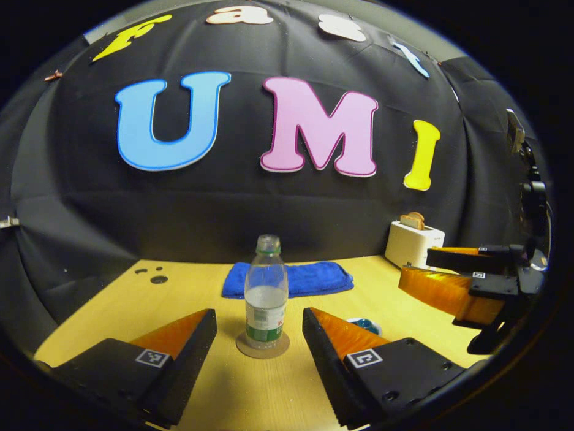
Range to the table @ (120, 306)? (in inches) Just the number.
11.3
Range to point (208, 192)? (in inches) Just the number.
18.4
Range to point (307, 238)? (in inches) Just the number.
23.3
Range to point (294, 292)? (in inches) Just the number.
17.8
